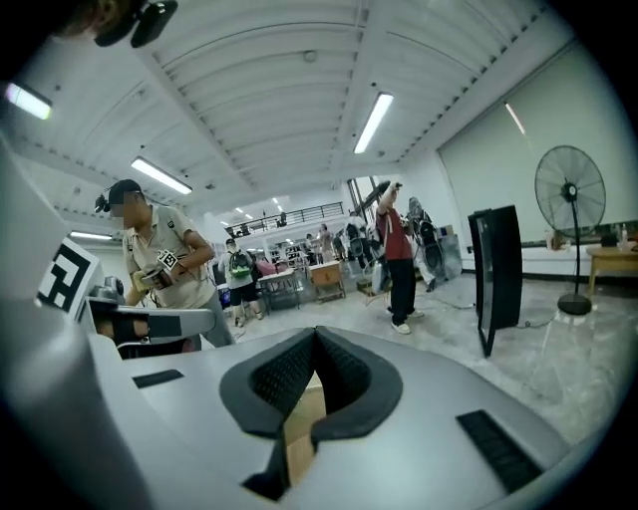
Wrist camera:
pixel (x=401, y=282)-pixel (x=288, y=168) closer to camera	Pixel (x=401, y=282).
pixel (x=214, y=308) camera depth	0.91 metres.
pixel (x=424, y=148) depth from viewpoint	2.37 metres.
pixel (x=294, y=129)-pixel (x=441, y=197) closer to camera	Pixel (x=294, y=129).
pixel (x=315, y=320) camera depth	2.24 metres.
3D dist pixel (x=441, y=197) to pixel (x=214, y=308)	3.93 metres.
